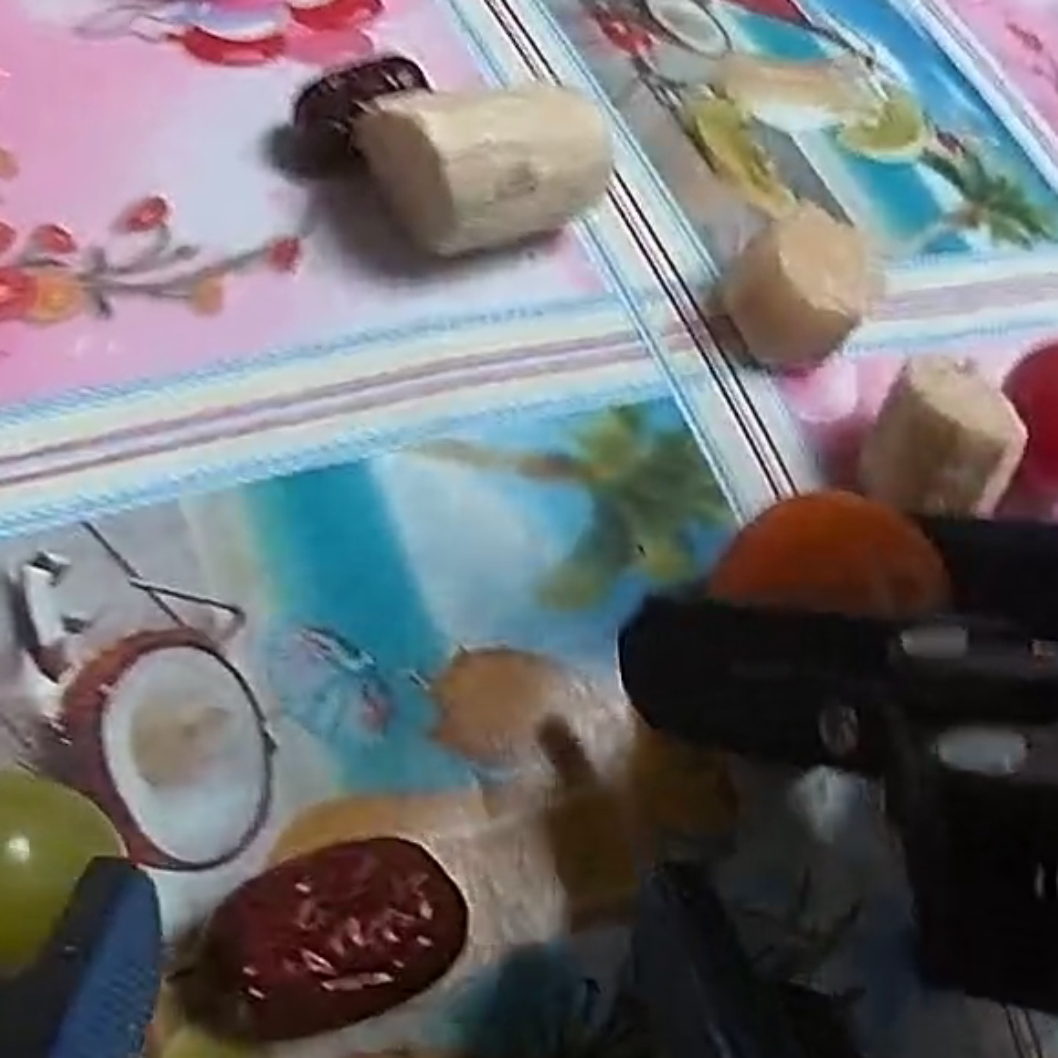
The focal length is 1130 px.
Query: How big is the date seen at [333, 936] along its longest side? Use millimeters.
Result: Approximately 31 mm.
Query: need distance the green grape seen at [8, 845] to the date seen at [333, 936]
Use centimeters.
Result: My estimate is 3.9 cm.
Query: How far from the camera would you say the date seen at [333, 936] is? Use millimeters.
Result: The date seen at [333, 936] sits about 124 mm away.
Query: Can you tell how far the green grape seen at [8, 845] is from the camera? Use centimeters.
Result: The camera is 12.1 cm from the green grape seen at [8, 845].
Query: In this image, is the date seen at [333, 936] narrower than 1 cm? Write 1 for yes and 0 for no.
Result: 0
